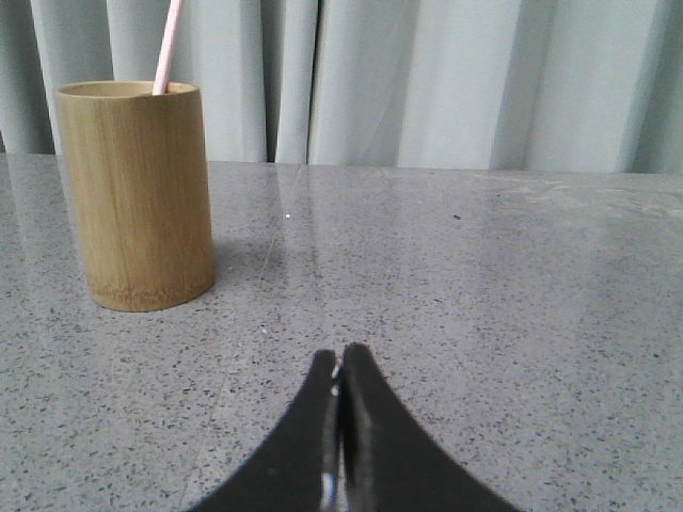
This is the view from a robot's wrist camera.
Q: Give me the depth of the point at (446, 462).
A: Maybe 0.071 m.
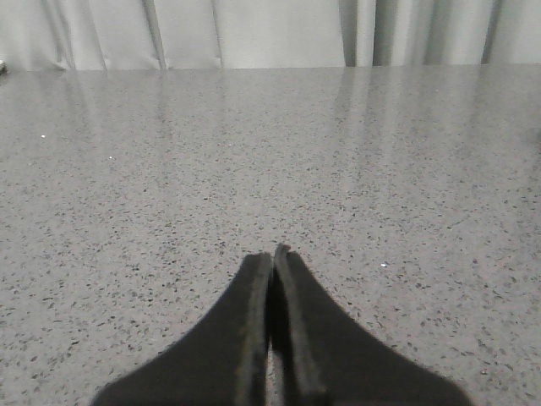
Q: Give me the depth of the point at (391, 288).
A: Maybe 0.211 m.
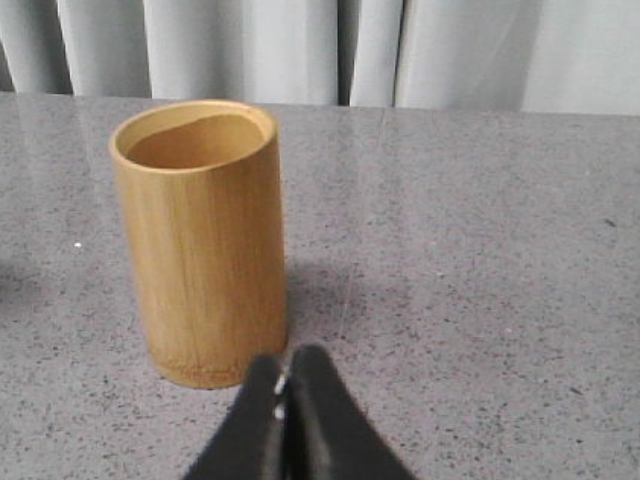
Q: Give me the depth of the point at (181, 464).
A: Maybe 0.349 m.
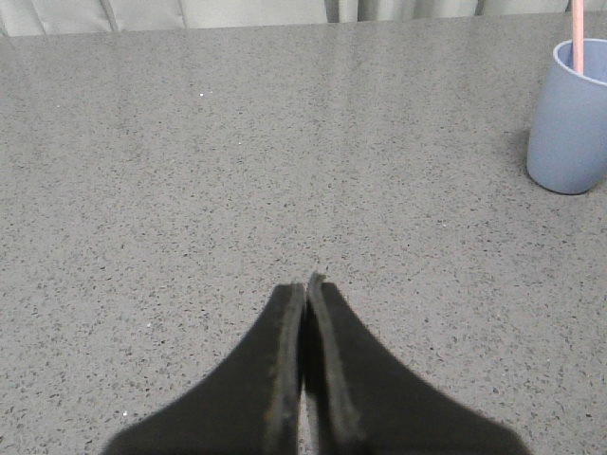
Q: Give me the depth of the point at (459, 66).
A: Maybe 0.557 m.
